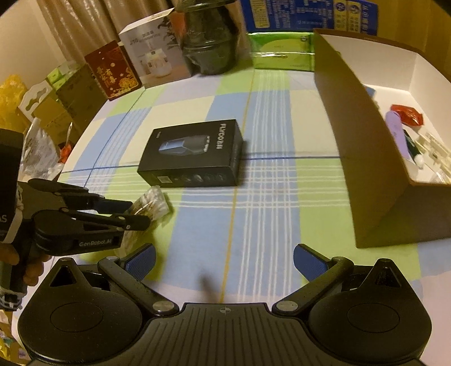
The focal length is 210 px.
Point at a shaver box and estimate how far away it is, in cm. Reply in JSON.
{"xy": [194, 154], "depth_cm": 24.9}
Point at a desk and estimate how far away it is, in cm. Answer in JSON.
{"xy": [271, 118], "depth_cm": 31.9}
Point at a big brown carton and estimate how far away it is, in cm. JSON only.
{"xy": [363, 158], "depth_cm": 16.8}
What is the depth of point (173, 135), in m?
0.275
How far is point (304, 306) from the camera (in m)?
0.057
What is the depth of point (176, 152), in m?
0.258
